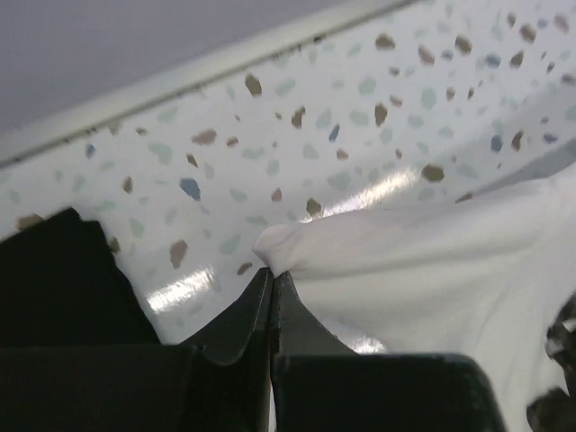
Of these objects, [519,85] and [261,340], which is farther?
[519,85]

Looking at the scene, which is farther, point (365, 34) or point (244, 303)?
point (365, 34)

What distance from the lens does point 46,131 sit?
10.83 inches

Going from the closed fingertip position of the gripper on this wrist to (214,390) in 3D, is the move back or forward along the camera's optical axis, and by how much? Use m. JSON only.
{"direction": "back", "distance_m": 0.102}

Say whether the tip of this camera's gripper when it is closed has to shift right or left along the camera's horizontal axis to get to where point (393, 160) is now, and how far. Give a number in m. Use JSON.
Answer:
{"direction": "right", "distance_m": 0.096}

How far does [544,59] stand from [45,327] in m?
0.49

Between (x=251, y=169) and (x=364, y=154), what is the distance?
0.324 feet

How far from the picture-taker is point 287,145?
297 mm

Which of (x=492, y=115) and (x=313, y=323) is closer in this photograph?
(x=313, y=323)

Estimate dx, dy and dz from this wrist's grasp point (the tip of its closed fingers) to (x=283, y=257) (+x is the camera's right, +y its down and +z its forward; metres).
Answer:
(0.004, -0.009, -0.010)

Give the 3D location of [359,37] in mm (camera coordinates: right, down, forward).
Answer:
(59, -164, 315)

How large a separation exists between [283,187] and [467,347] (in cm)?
19.2

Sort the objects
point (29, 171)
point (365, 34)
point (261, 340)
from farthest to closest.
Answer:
point (365, 34) > point (29, 171) > point (261, 340)

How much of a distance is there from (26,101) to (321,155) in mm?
234

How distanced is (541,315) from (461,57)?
236 mm

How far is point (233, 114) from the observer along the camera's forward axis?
29.4 centimetres

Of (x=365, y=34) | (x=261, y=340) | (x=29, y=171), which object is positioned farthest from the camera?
(x=365, y=34)

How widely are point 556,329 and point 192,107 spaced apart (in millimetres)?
343

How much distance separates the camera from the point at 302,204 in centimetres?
29.3

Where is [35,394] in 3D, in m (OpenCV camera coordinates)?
(-0.023, 0.016, 0.031)

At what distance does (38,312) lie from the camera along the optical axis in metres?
0.25

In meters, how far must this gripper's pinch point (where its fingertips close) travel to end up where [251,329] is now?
0.06

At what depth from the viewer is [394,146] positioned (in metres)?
0.31

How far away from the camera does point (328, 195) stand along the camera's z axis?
29.7cm

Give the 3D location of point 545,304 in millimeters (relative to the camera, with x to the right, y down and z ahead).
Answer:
(194, 66, 267)

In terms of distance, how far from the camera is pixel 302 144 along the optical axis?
298 mm

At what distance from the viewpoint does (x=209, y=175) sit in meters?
0.29
